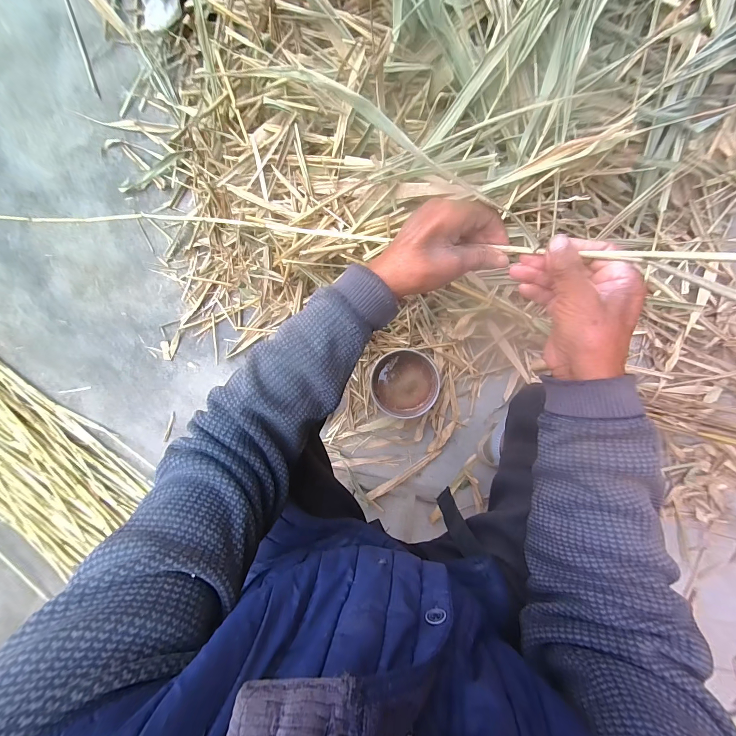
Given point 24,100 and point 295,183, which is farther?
point 24,100

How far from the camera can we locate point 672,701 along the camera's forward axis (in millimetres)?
208

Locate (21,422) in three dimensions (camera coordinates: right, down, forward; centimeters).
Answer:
(-102.1, 16.2, 93.1)

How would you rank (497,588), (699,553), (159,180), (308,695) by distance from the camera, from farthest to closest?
(159,180) > (699,553) > (497,588) > (308,695)

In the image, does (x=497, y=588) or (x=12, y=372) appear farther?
(x=12, y=372)

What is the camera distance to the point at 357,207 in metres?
0.559

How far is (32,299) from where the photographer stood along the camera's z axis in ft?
3.003

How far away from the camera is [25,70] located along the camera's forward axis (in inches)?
34.37

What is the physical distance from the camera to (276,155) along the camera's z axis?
0.612 metres

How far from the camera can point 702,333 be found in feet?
2.147

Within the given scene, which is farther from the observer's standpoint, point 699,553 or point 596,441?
point 699,553

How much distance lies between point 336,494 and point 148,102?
1.104 m

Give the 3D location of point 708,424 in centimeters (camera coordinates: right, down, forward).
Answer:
(63.5, 10.5, 58.9)

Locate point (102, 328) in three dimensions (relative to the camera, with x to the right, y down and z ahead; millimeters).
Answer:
(-762, -114, 906)

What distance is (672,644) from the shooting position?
23.1cm

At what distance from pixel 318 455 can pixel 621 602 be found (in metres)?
0.332

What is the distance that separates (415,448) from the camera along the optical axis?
32.90 inches

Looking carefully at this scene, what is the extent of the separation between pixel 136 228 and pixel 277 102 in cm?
55.5

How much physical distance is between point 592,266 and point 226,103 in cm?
74.2

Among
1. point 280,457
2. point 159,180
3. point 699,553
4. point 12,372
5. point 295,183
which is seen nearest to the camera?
point 280,457

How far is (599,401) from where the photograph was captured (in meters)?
0.250

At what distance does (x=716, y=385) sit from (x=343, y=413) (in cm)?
81.8

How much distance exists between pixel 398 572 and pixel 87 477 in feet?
3.492
